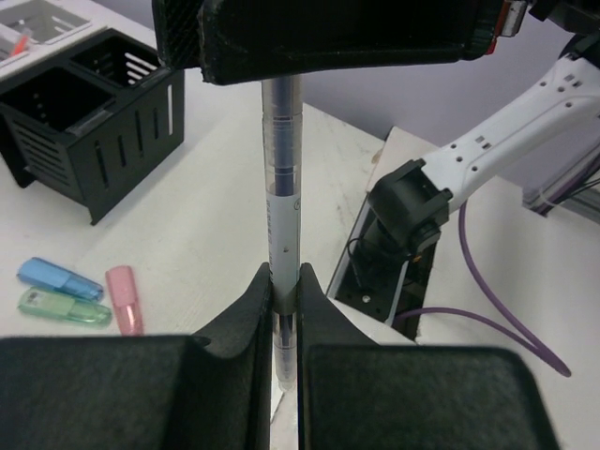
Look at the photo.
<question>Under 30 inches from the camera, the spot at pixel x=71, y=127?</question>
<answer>Yes</answer>
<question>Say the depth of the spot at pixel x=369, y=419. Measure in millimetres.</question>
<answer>30</answer>
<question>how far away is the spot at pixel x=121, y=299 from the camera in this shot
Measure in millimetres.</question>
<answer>383</answer>
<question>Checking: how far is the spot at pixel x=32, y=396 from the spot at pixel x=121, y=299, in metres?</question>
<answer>0.396</answer>
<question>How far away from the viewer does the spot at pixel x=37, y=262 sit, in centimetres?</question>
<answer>38.1</answer>
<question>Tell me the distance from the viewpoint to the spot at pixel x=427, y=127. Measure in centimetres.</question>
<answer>67.3</answer>
